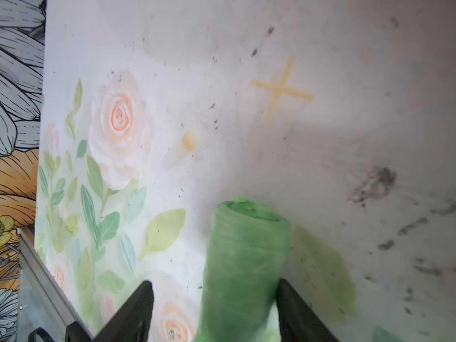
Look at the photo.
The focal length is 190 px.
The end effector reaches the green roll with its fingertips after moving 0.014 meters right, 0.026 meters up and 0.001 meters back.
